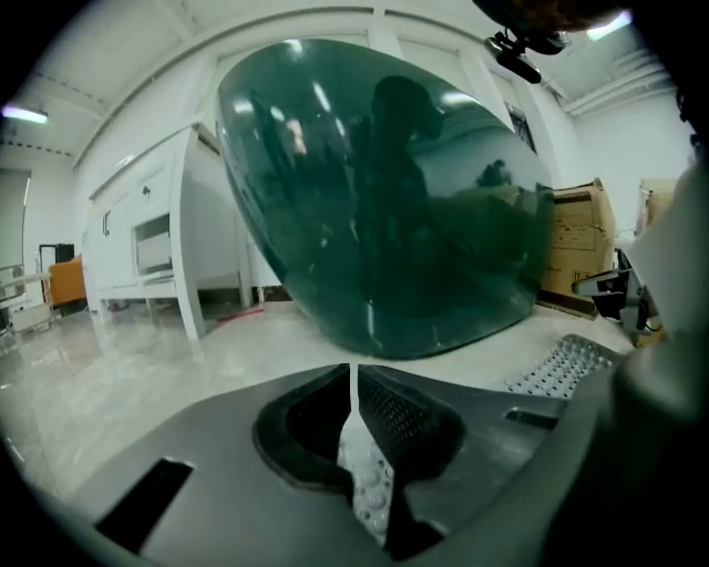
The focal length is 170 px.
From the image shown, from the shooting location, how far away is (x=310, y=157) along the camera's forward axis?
194 mm

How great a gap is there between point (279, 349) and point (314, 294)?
0.207 meters

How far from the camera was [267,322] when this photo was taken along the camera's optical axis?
1.889ft

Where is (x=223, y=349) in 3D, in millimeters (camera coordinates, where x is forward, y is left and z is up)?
(387, 373, -188)

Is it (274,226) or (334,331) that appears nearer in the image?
(274,226)

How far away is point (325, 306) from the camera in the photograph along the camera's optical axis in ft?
1.103

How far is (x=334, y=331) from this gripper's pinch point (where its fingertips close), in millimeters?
268

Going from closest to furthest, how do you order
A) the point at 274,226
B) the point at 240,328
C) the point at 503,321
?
the point at 274,226 → the point at 503,321 → the point at 240,328

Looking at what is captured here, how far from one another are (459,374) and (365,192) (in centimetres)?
36.6

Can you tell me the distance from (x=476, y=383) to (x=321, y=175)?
1.421 feet

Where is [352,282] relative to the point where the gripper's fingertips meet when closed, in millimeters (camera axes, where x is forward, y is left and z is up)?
(179, 11, 54)

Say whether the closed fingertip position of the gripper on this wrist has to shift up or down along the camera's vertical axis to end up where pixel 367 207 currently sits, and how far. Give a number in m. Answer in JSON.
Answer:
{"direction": "up", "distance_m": 0.161}

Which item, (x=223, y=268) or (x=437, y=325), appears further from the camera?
(x=223, y=268)

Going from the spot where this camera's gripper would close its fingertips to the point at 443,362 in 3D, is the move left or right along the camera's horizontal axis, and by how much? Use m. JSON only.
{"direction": "right", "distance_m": 0.184}

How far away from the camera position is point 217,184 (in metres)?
0.513

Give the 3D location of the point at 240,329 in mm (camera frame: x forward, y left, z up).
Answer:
(519, 403, -164)

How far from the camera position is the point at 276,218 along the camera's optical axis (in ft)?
0.883

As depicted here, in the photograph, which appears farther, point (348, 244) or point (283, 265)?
point (283, 265)

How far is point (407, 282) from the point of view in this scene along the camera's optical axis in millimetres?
278

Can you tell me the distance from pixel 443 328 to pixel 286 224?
362 mm

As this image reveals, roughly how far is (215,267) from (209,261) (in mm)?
44

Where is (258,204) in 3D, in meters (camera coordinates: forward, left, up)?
(0.264, 0.174, 0.144)

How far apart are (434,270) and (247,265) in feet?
2.913

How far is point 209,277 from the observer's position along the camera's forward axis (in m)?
0.570

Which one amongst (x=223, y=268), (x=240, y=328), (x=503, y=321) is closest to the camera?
(x=503, y=321)

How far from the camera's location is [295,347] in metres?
0.419

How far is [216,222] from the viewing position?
58.2 centimetres
